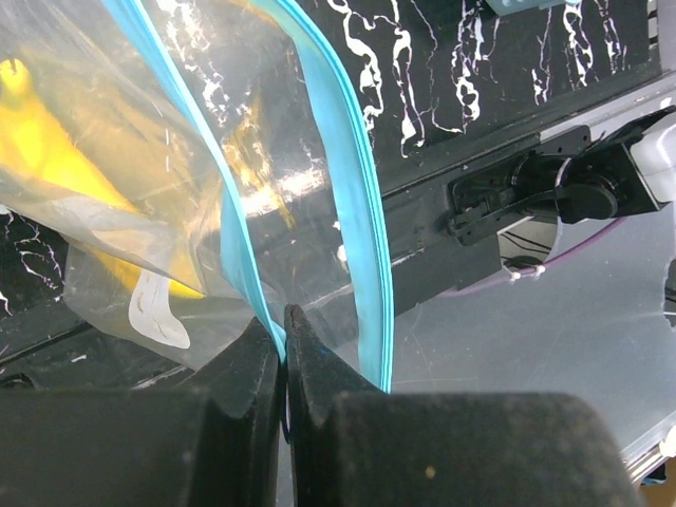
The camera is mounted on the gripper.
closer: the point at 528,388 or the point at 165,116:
the point at 165,116
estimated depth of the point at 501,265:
52.7cm
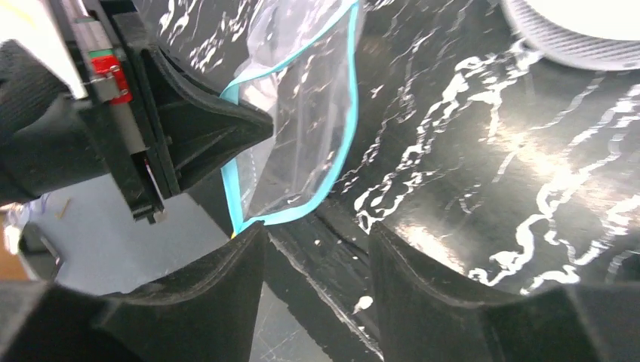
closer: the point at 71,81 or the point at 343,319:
the point at 71,81
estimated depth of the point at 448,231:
34.1cm
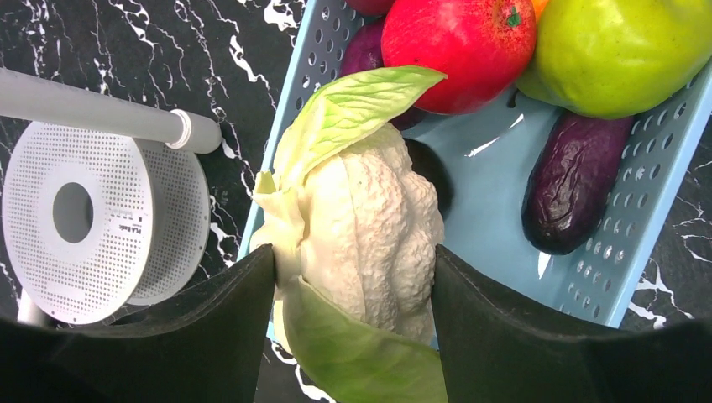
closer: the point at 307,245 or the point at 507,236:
the point at 307,245
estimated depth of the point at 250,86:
33.5cm
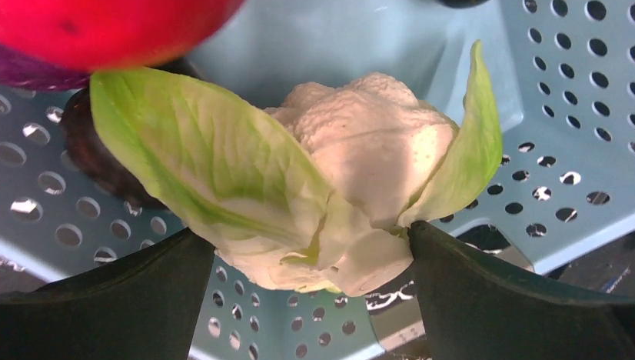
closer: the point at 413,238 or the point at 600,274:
the point at 413,238
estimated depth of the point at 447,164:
12.3cm
